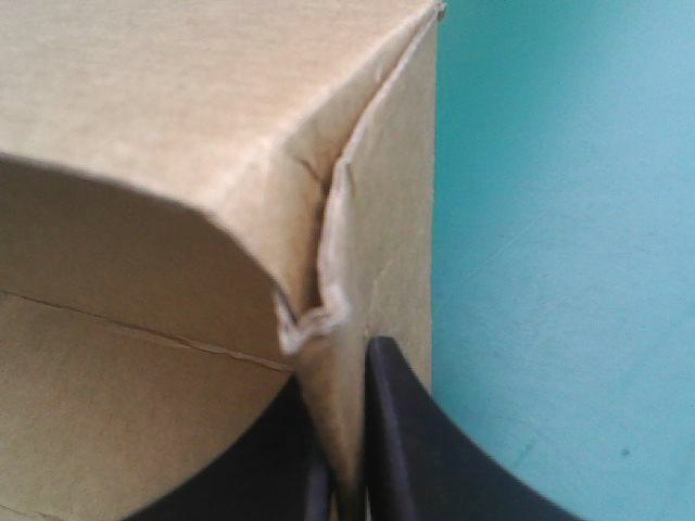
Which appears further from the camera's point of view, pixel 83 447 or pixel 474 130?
pixel 474 130

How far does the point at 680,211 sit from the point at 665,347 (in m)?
0.071

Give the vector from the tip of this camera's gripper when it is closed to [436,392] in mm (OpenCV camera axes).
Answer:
(41, 41, 130)

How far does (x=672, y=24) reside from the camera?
1.060ft

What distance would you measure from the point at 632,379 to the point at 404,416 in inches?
7.47

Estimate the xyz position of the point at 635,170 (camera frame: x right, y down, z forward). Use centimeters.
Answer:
(15.0, -3.3, 28.1)

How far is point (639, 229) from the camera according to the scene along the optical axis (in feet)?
0.870

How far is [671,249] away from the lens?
25.6 cm

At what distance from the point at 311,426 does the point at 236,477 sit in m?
0.016

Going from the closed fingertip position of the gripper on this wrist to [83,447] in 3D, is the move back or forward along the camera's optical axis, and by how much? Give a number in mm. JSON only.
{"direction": "forward", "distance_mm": 93}

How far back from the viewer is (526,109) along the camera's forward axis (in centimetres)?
32.0

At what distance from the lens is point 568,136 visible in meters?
0.303

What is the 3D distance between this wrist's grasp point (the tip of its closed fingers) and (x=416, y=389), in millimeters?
31

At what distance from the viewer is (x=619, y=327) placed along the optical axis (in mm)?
245

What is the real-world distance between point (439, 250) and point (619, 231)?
3.46 inches

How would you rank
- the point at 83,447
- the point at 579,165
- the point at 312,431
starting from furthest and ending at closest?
the point at 579,165 > the point at 83,447 > the point at 312,431

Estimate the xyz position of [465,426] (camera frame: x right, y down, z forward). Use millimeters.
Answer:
(53, 85, 241)

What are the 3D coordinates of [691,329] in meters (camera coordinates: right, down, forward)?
(0.151, 0.041, 0.237)

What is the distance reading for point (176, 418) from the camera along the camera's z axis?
0.722 feet

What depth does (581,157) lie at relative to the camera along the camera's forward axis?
0.294m

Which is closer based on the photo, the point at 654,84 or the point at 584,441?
the point at 584,441

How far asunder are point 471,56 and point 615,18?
0.088 meters

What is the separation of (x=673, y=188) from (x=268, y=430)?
0.264 metres

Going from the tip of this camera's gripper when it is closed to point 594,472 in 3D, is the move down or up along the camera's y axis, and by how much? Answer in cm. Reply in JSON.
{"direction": "down", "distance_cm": 6.4}

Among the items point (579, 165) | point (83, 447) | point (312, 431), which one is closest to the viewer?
point (312, 431)

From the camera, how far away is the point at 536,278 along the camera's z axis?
10.49 inches
